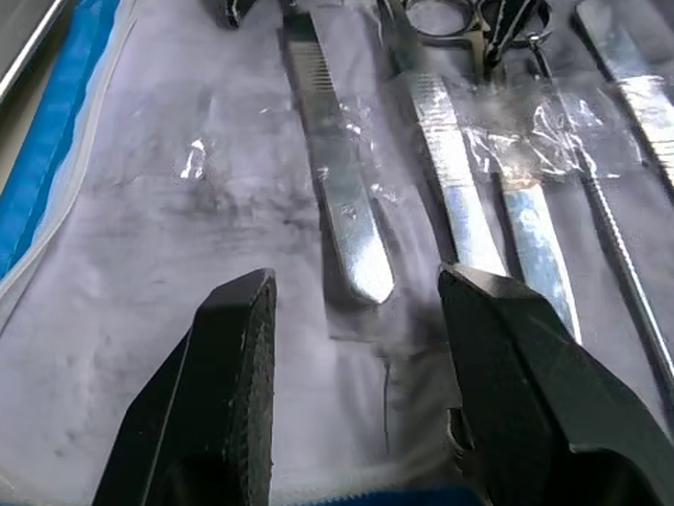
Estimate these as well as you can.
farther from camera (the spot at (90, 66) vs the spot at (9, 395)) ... the spot at (90, 66)
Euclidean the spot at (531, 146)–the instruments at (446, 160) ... 2 centimetres
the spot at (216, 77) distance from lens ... 14 centimetres
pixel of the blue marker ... blue marker not found
